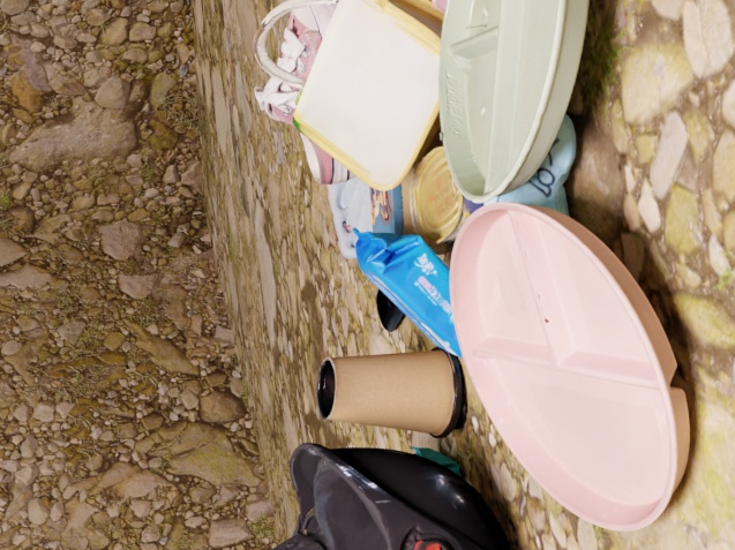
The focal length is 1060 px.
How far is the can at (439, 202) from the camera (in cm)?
89.1
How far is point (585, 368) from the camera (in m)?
0.677
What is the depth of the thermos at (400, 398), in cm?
104.9
